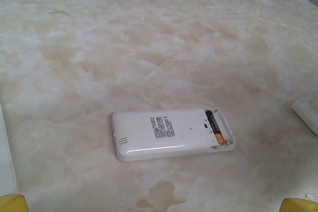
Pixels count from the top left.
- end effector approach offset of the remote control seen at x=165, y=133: 0.15 m
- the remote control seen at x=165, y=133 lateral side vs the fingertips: right
